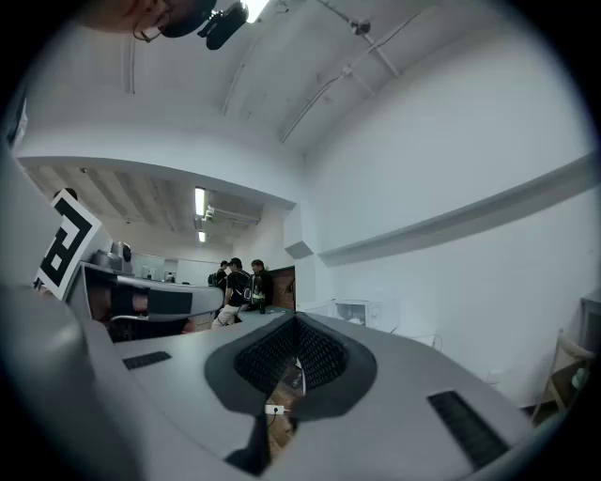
Which is the more distant of the microwave at (355, 310) and the point at (265, 329)? Answer: the microwave at (355, 310)
Can you tell me whether the point at (331, 253) or the point at (401, 233) is closer to the camera? Answer: the point at (401, 233)
How far back from the lens is the point at (277, 169), in centimeters? Don't use digits. Answer: one hundred seventy-five centimetres
